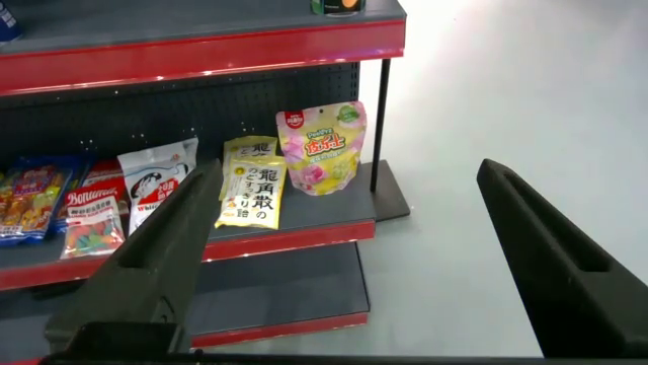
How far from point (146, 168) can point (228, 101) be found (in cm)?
24.0

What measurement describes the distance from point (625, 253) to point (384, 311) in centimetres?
97.1

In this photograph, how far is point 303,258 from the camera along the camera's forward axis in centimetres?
112.1

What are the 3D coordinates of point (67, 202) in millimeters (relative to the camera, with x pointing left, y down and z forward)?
(560, 35, 712)

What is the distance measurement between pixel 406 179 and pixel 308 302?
735mm

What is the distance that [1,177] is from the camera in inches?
30.53

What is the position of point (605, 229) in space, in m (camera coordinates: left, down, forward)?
(-1.131, 0.177, 1.362)

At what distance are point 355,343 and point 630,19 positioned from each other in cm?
267.3

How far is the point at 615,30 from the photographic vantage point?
2118 millimetres

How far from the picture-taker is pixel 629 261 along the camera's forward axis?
4.146 ft

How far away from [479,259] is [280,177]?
2.950ft

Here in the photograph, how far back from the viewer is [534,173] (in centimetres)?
153.3

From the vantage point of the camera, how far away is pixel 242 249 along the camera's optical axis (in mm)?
701

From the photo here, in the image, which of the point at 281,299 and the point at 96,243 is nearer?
the point at 96,243

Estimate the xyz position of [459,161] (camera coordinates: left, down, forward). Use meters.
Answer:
(-0.620, -0.111, 1.565)

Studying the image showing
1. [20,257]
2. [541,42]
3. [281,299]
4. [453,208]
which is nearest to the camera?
[20,257]

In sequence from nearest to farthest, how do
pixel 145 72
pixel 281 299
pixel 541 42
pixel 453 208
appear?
pixel 145 72
pixel 281 299
pixel 453 208
pixel 541 42

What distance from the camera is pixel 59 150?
821mm

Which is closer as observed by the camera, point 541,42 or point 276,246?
point 276,246

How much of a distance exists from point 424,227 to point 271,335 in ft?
2.34

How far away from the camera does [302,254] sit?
1125 mm

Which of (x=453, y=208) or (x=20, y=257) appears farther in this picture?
(x=453, y=208)

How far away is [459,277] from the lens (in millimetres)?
1228
